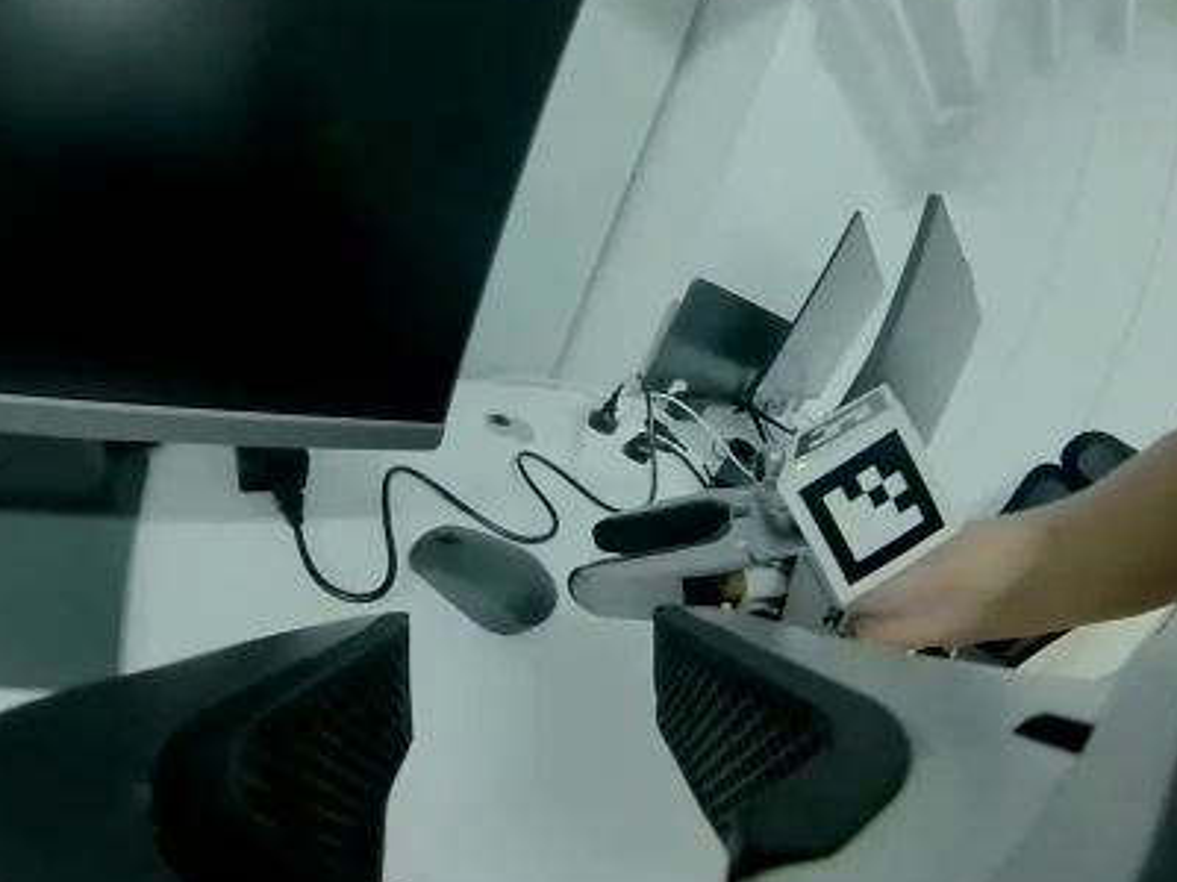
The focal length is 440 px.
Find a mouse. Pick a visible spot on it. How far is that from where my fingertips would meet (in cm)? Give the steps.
Where the fingertips would meet: pixel (562, 608), depth ≈ 11.0 cm
Mouse: pixel (478, 577), depth ≈ 29.8 cm
Forward = object depth - fingertip depth = 29.8 - 11.0 = 18.8 cm
Right of the fingertips ≈ -4.6 cm
Down from the fingertips ≈ 6.9 cm
Distance = √(forward² + right² + down²) = √(18.8² + (-4.6)² + 6.9²) = 20.5 cm
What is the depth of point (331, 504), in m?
0.321
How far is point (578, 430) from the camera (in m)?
0.610
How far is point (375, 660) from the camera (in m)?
0.082
